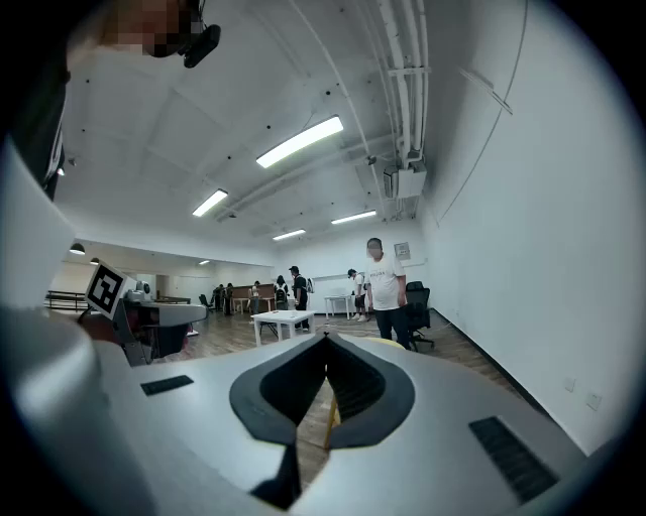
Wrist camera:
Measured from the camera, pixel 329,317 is 486 centimeters away.
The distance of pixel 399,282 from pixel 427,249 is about 290 centimeters.
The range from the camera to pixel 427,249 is 388 centimeters.
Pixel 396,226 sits 469 centimeters from the camera.
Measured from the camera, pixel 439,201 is 236 centimeters away.
